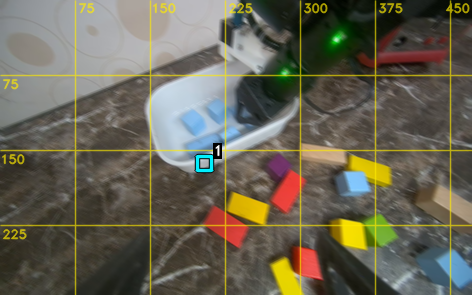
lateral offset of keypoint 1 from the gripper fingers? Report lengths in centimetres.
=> Taken left-right from the claw, keypoint 1 is located 4.6 centimeters left.
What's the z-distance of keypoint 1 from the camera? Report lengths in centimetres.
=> Along the camera's viewing axis, keypoint 1 is 25.5 centimeters out.
